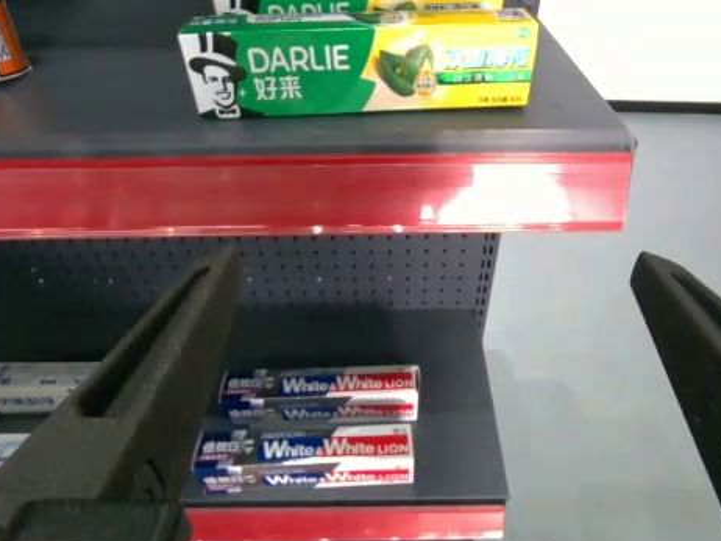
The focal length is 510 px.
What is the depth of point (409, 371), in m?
0.59
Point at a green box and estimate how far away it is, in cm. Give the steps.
Position in the image: (356, 66)
Endpoints: (186, 66), (536, 60)
Apparent size = sqrt((536 - 186)**2 + (66 - 60)**2) = 350 px
Physical size ~ 18.6 cm
Distance = focal length * physical size / apparent size = 510 * 18.6 / 350 = 27.1 cm
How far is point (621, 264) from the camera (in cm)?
143.8
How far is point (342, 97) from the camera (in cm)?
28.2
